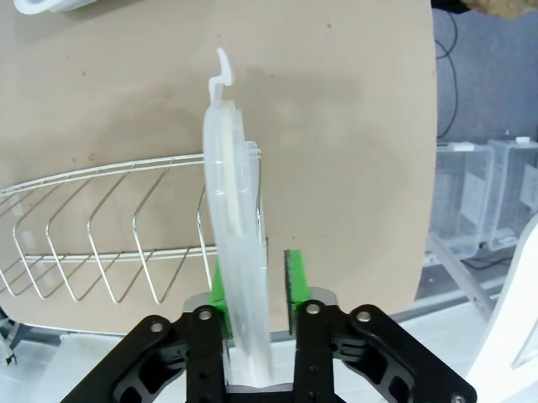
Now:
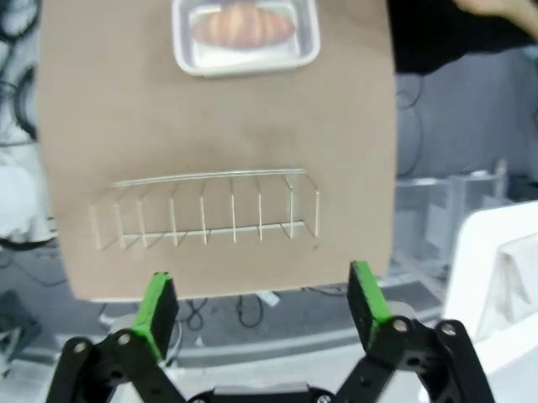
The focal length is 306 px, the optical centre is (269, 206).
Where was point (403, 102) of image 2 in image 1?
[438, 50]
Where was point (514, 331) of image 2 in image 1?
out of view
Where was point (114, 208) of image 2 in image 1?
[7, 222]
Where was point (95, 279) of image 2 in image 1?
[16, 303]
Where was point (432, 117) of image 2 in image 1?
[470, 69]
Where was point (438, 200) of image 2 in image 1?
[476, 168]
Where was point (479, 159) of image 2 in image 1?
[522, 122]
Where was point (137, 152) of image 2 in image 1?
[12, 145]
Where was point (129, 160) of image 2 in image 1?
[7, 158]
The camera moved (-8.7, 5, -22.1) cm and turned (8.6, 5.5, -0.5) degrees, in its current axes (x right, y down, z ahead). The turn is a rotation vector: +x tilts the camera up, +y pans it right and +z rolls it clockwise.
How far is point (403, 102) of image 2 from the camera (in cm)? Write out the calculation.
In image 1: (438, 50)
Lens distortion: too large to triangulate
Depth by eye: about 134.8 cm
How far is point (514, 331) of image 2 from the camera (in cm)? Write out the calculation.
In image 1: out of view, so can't triangulate
Depth by eye: about 67.4 cm
